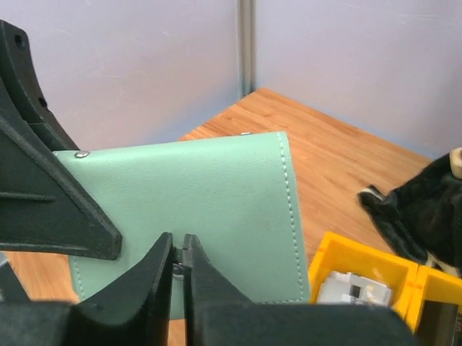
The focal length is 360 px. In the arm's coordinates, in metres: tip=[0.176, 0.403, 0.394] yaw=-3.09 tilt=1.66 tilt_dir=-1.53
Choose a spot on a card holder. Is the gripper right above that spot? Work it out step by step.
Card holder: at (208, 188)
Going straight down, the gripper lands at: (179, 243)
Gap right in the image ~ 0.015 m
Gap up in the image ~ 0.011 m
Image right, in the arm's axes = (cos(yaw), sin(yaw)) = (cos(-3.09), sin(-3.09)) = (-0.999, -0.052)
Image up, in the arm's axes = (-sin(yaw), cos(yaw)) = (0.052, -0.999)
Move = gap right * image right + gap up * image up = 0.015 * (-0.999, -0.052) + 0.011 * (0.052, -0.999) = (-0.014, -0.012) m
Target = tip + move = (0.176, 0.403) + (-0.014, -0.012) = (0.162, 0.391) m
Distance to move = sqrt((-0.014)**2 + (-0.012)**2) = 0.018 m
Lined up (within 0.02 m)? 0.018 < 0.02, so yes
